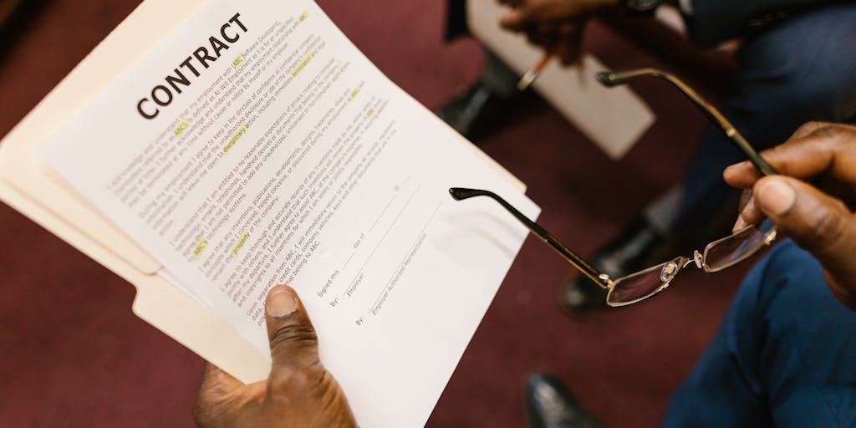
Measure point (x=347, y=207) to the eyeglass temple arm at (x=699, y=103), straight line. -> I get 0.235 m.
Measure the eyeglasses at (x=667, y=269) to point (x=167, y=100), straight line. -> I get 0.322 m.
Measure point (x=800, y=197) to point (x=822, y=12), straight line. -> I get 0.340 m.
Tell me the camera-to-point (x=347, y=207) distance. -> It's about 0.384 m away.
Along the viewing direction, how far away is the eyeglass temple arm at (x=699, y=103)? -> The depth is 0.391 m.
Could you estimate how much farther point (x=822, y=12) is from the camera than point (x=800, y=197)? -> Point (x=822, y=12) is farther by 0.240 m.
